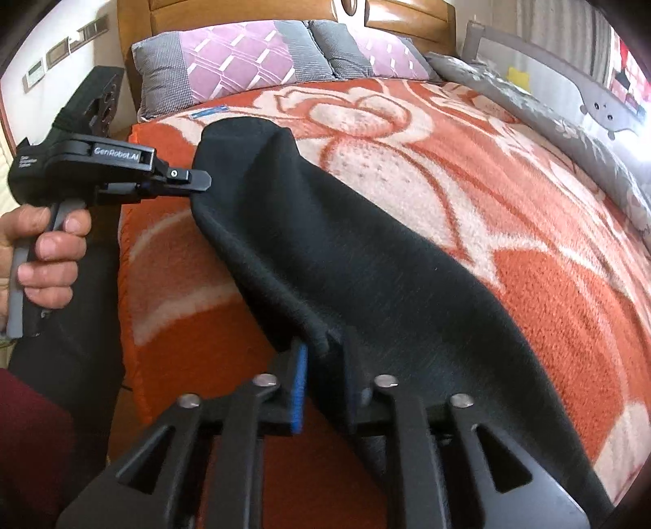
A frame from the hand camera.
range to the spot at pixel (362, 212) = 19.3 centimetres
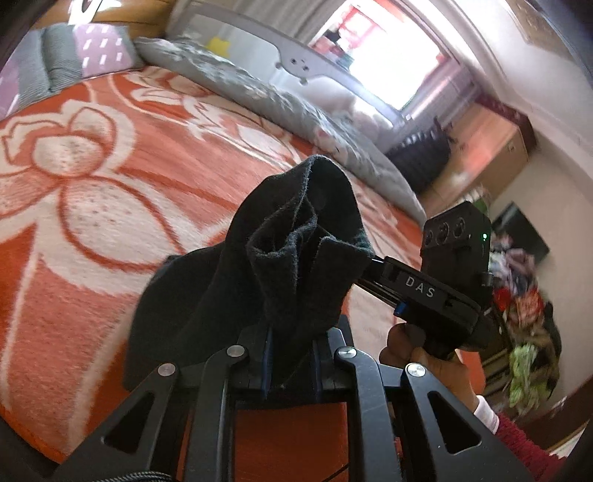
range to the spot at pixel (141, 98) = 48.7 centimetres
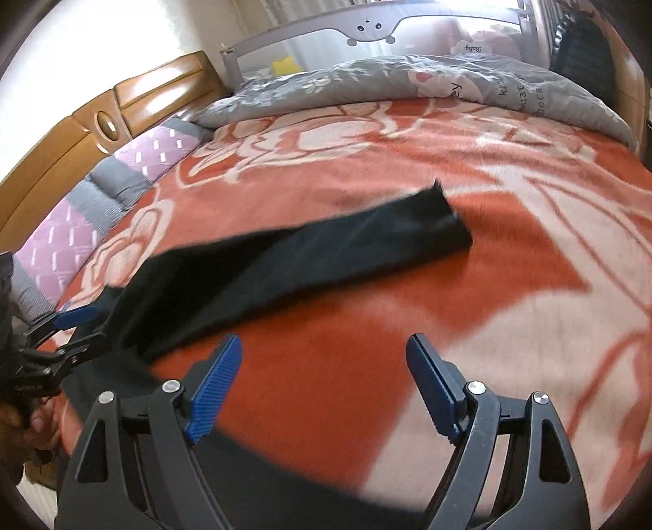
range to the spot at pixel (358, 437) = 16.1 centimetres
